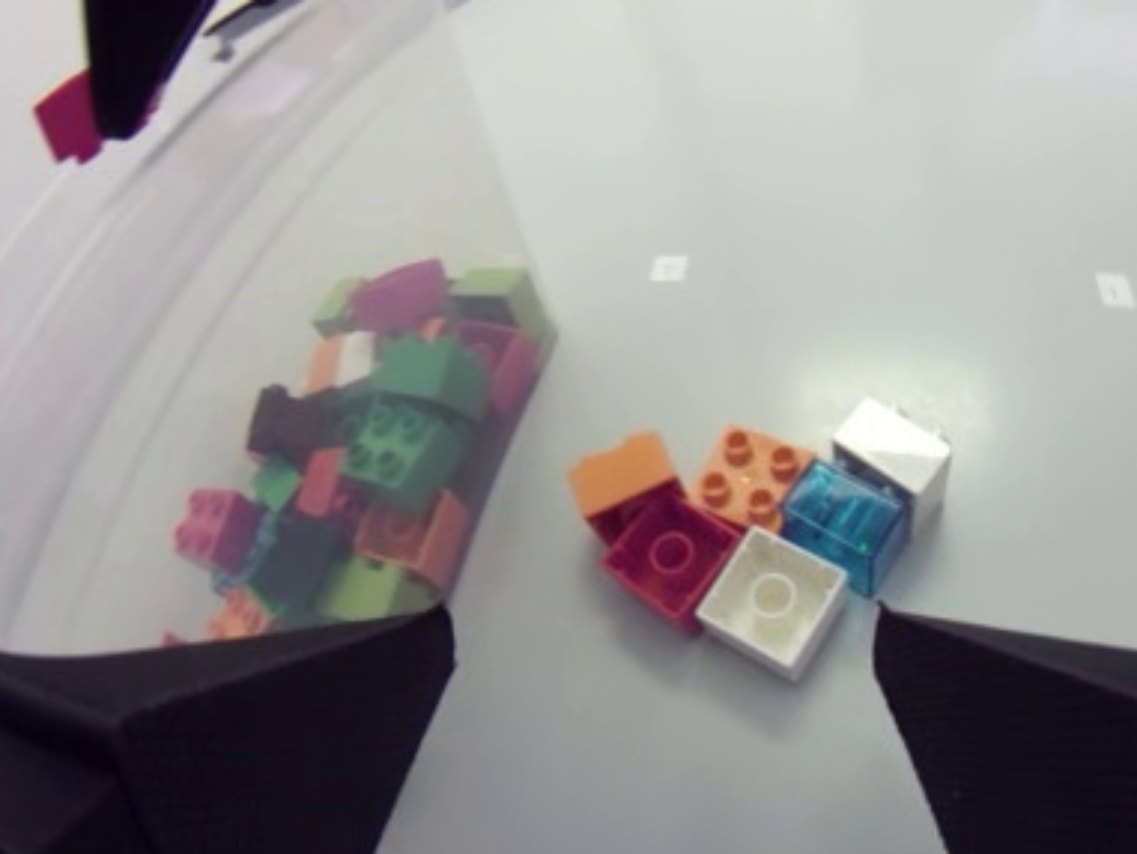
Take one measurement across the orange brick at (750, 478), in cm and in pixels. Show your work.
Real size ≈ 3.0 cm
Edges: (731, 520), (771, 436)
Apparent size = √((771 - 731)² + (520 - 436)²) = 93 px
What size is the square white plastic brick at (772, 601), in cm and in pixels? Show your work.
Real size ≈ 3.3 cm
Edges: (743, 653), (803, 550)
Apparent size = √((803 - 743)² + (653 - 550)²) = 119 px
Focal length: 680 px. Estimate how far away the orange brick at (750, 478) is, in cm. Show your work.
Distance = focal length · real size / apparent size = 680 · 3.0 / 93 = 21.9 cm
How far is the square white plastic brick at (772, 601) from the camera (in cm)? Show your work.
Distance = focal length · real size / apparent size = 680 · 3.3 / 119 = 18.9 cm
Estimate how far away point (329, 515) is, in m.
0.17
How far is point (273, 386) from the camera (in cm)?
14.3
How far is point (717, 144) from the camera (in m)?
0.34
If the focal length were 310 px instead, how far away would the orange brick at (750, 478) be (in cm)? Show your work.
Distance = focal length · real size / apparent size = 310 · 3.0 / 93 = 10.0 cm
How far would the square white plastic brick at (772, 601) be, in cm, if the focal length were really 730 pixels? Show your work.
Distance = focal length · real size / apparent size = 730 · 3.3 / 119 = 20.2 cm
